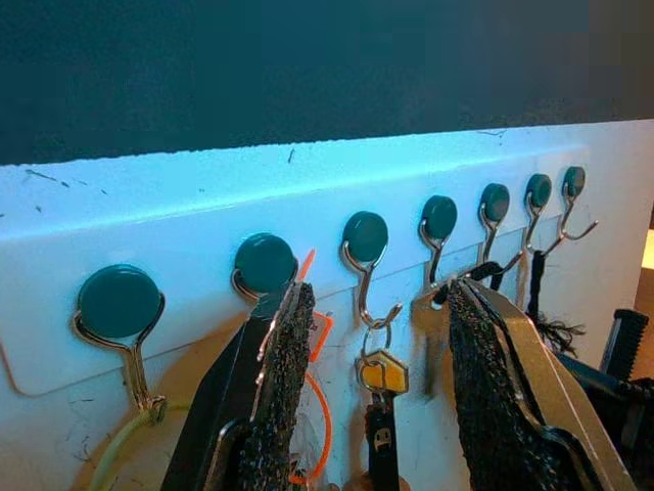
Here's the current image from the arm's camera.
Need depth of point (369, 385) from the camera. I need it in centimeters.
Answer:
Around 13.6 cm.
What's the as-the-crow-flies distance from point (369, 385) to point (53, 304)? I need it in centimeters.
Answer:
roughly 9.2 cm
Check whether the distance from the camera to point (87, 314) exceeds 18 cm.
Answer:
No.
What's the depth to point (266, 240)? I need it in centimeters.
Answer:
Somewhere near 10.5 cm.
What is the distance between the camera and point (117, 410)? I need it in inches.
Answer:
Around 3.7 in.
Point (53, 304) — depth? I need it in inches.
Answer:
It's about 3.2 in away.
